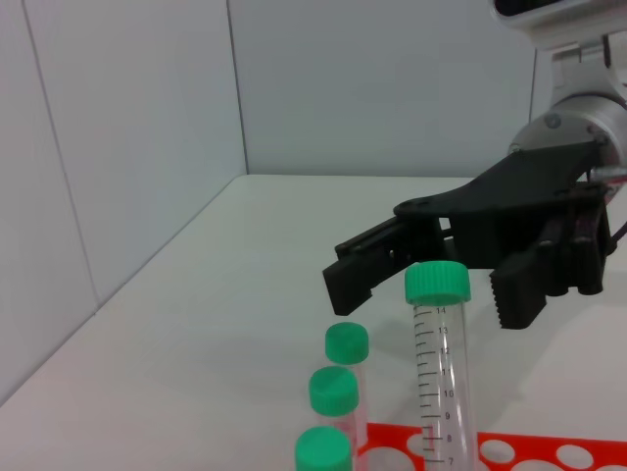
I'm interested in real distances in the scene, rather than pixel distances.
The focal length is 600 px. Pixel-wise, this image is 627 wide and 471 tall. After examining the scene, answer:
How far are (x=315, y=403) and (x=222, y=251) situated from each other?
1.291 feet

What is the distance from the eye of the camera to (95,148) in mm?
510

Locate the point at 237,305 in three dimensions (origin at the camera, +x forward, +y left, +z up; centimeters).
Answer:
(52.6, 6.1, -6.0)

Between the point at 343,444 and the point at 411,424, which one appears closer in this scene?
the point at 343,444

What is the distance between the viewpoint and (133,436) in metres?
0.390

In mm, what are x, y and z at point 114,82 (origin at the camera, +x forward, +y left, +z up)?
(527, 169, 136)

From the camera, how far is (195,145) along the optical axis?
0.692m

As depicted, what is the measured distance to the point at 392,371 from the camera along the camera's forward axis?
0.433 metres

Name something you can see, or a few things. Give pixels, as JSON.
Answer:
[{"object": "test tube", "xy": [440, 368]}]

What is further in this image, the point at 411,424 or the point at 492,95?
the point at 492,95

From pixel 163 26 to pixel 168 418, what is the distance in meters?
0.390

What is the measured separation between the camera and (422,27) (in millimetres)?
721

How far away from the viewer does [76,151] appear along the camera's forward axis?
0.485 metres

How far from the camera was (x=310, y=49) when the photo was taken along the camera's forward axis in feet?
2.487

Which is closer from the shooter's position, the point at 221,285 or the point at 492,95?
the point at 221,285

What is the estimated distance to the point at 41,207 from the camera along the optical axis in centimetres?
45.2

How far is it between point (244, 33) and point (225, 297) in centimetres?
38.7

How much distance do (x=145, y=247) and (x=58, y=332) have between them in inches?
5.57
